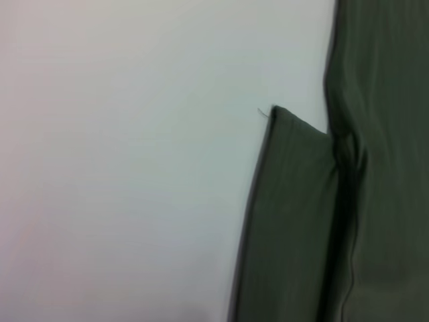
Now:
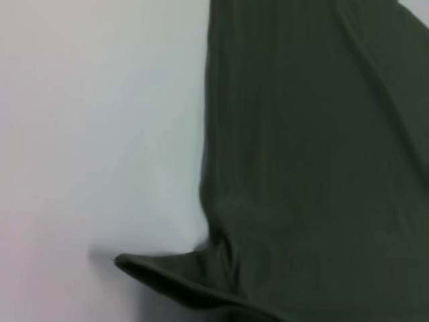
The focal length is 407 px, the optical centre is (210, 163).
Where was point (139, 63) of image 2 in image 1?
out of view
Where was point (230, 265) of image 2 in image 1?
[354, 159]
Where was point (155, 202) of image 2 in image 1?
[296, 71]
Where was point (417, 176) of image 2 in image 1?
out of view
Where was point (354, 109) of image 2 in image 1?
out of view
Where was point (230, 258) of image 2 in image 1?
[355, 152]
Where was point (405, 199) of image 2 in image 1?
out of view
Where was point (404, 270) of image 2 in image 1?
out of view
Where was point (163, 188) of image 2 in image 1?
[303, 60]
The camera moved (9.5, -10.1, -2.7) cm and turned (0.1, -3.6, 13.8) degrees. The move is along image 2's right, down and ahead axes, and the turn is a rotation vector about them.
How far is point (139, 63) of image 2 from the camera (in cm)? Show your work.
Match in image 1: out of view, so can't triangulate
Estimated depth ≈ 31.0 cm
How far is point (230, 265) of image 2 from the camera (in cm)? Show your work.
Match in image 1: (354, 159)
Lens distortion: small
With the camera's turn undone = (354, 159) rotated by (-0.1, 3.6, -13.8) degrees = (378, 121)
Shift in x = 378 - 230 = 148 px
Pixels from centre = 378 - 210 = 168 px
Depth = (focal length * move right - pixels from centre * move ahead) / shift = (407 * 9.5 - 168 * (-2.7)) / 148 = (3866.5 - (-453.6)) / 148 = 4320.1 / 148 = 29.2 cm
